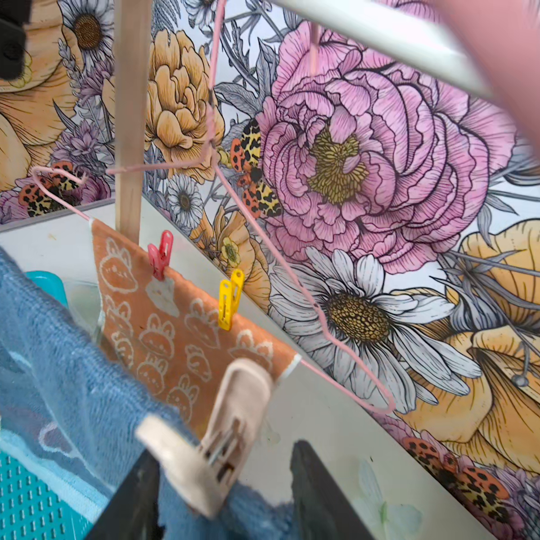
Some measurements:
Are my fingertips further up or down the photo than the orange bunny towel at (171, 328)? down
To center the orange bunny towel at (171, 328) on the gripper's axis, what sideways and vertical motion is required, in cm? left by 7.0 centimeters, down by 12.4 centimeters
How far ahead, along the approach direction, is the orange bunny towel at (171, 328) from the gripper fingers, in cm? around 24.4 centimeters
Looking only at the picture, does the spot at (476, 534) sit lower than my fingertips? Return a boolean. true
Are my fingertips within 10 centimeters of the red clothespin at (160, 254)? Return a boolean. false
